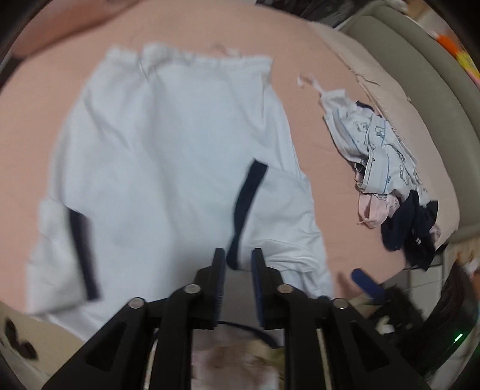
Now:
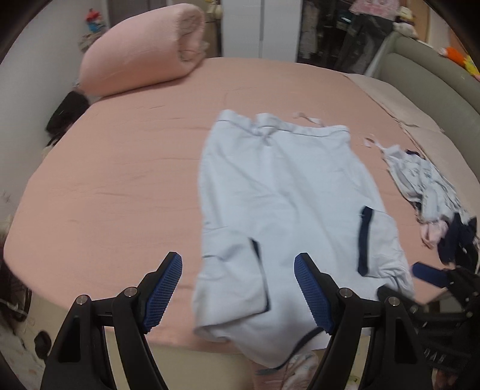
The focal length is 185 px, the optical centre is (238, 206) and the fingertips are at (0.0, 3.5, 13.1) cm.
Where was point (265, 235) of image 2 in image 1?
[100, 202]
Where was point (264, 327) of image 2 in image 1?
[103, 317]
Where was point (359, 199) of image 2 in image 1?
[252, 149]
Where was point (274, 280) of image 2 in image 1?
[106, 262]
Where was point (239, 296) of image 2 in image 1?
[50, 284]
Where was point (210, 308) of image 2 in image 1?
[32, 294]
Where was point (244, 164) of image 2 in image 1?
[107, 110]
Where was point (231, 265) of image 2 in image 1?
[56, 244]
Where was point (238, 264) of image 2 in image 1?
[59, 244]
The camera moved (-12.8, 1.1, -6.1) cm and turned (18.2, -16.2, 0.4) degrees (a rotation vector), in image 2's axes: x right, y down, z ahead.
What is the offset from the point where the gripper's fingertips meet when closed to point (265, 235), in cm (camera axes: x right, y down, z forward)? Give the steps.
Same point in image 1: (100, 202)
Lens distortion: too large to triangulate
Estimated depth ≈ 23.0 cm
Right of the camera ≈ 3.5 cm
Down from the camera ≈ 3.7 cm
Offset = (right, down, depth) - fingertips = (3.5, 3.7, 23.0) - (0.0, 3.5, 13.1) = (3.5, 0.2, 9.9) cm
If I closed now, would that point be between the fingertips? no
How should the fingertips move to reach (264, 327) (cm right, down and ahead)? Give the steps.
Same point in image 1: (103, 317)
Lens distortion: too large to triangulate
Estimated depth ≈ 16.7 cm
Right of the camera ≈ 2.8 cm
Down from the camera ≈ 13.1 cm
Offset = (right, down, depth) - fingertips = (2.8, 13.1, 16.7) - (0.0, 3.5, 13.1) = (2.8, 9.6, 3.6) cm
If I closed now, would that point be between the fingertips? no
